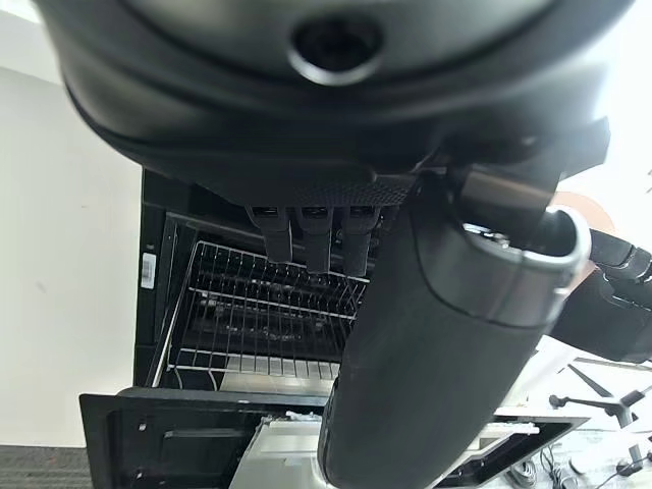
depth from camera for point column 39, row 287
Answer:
41.4 cm
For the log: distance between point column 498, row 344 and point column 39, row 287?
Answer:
56.6 cm
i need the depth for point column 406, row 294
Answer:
7.1 cm
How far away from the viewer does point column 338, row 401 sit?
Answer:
9.9 cm
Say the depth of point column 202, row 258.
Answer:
47.2 cm
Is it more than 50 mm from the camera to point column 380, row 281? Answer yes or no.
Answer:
yes
